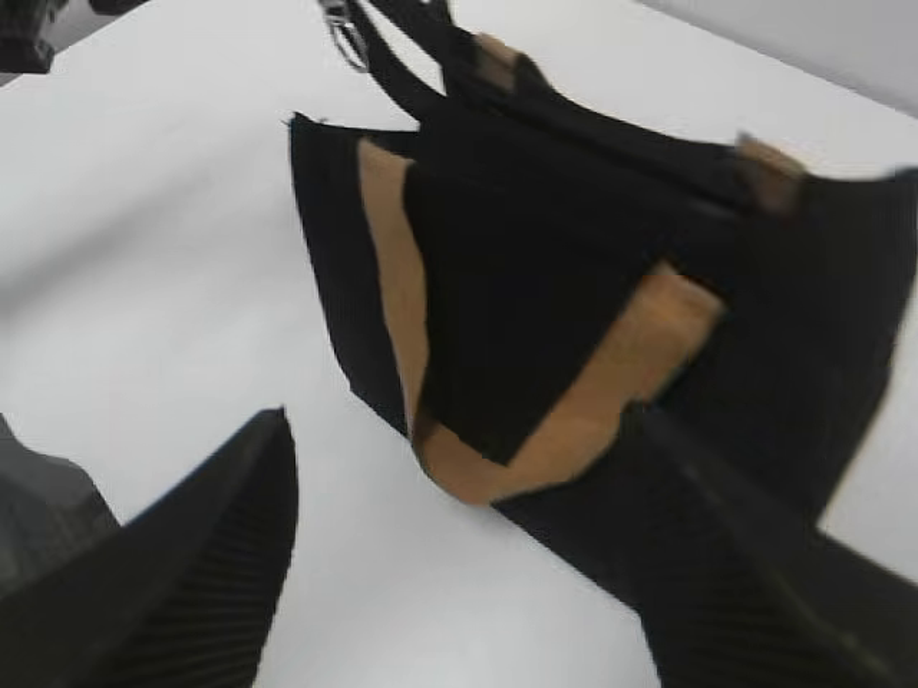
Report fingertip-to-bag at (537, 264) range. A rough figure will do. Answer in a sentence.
The fingertips are 15cm from the bag at (537, 264).
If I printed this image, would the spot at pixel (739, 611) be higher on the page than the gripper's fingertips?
No.
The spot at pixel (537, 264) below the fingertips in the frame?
No.
